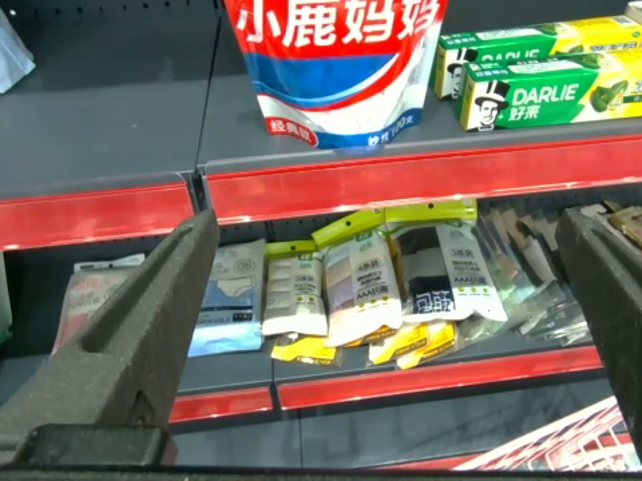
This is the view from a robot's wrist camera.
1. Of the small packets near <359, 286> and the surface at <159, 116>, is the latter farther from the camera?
no
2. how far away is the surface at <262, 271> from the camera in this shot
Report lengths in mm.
about 742 mm
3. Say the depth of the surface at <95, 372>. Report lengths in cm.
about 7.7 cm
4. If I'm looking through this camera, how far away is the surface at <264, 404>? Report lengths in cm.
about 68.5 cm
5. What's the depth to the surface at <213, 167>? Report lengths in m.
about 0.326 m
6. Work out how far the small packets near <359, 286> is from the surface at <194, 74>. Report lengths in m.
about 0.382 m
